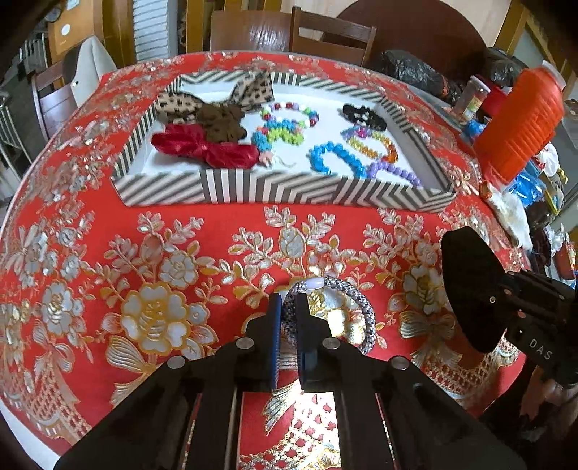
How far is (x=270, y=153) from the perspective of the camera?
0.198m

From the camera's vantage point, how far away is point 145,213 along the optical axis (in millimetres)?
159

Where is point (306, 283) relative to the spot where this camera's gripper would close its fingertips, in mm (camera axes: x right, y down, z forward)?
(10, -10, 2)

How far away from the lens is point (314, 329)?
0.294 ft

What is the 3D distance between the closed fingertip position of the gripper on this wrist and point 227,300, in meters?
0.042

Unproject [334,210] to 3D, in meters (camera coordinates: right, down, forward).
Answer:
(0.039, -0.029, 0.191)

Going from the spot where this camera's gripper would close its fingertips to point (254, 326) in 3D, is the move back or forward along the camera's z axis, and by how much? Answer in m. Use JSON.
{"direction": "back", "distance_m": 0.036}

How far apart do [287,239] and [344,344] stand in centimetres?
10.2

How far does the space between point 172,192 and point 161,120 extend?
0.430 feet

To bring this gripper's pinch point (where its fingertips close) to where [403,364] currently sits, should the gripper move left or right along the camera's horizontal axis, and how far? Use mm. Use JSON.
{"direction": "right", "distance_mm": 40}

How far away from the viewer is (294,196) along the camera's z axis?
17.6 cm

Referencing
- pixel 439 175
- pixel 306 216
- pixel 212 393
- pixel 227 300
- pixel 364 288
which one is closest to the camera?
pixel 212 393

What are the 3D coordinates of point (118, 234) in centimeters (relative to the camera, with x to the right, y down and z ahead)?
(-14.2, -0.7, 14.5)

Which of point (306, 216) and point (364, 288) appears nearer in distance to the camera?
point (364, 288)

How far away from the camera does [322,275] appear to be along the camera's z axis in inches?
6.28

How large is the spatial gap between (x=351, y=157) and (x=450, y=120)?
22.38 inches

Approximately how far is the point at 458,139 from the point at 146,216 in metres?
0.583

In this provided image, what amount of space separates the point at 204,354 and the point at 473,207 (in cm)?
37.9

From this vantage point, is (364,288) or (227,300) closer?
(227,300)

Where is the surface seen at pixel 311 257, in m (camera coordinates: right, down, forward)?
(0.017, 0.011, 0.165)

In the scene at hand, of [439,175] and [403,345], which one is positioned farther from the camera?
[439,175]

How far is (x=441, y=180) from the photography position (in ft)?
0.684

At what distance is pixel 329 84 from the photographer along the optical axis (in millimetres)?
278

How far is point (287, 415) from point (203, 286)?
103 mm

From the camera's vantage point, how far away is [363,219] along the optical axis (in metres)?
0.192

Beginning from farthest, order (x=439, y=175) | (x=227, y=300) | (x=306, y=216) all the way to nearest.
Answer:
(x=439, y=175) → (x=306, y=216) → (x=227, y=300)

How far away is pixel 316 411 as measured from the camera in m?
0.111
